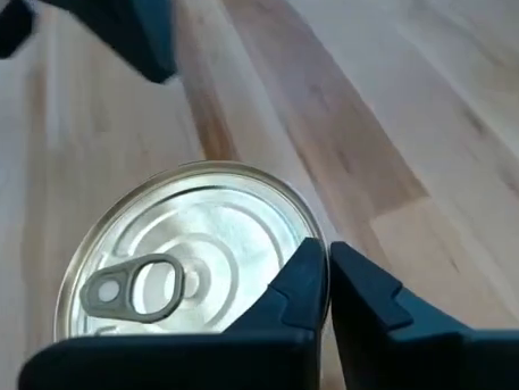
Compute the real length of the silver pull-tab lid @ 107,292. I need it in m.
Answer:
0.032m
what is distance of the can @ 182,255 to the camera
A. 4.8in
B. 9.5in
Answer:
A. 4.8in
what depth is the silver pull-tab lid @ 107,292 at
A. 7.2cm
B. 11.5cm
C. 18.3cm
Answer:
B. 11.5cm
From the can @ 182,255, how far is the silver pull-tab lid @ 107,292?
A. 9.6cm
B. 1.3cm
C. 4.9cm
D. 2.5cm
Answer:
D. 2.5cm
